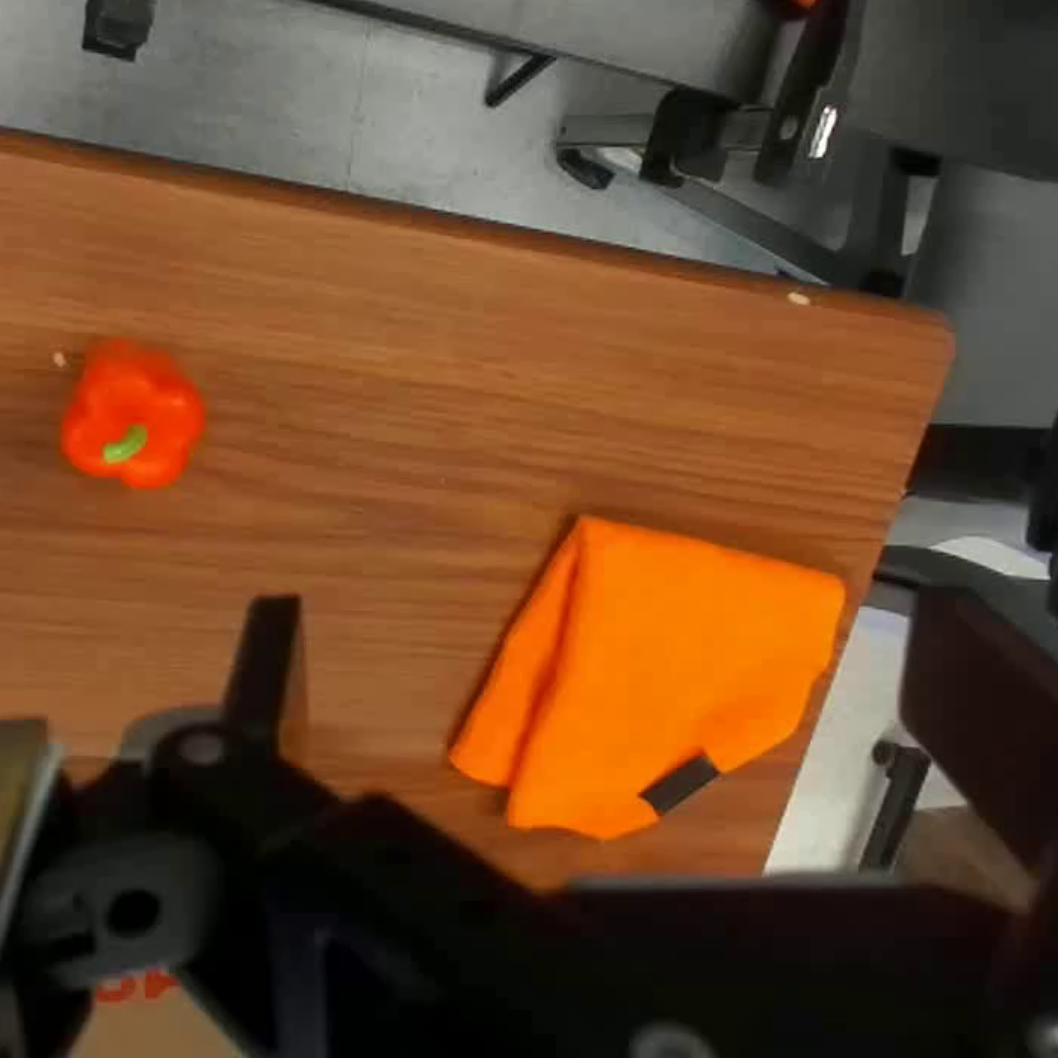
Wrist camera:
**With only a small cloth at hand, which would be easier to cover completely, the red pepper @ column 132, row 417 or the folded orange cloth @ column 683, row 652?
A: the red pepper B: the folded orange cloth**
A

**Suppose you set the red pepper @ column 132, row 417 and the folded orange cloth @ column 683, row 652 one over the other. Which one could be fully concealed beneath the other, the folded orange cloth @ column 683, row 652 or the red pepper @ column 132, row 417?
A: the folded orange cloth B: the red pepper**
B

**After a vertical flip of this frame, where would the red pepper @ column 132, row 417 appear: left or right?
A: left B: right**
A

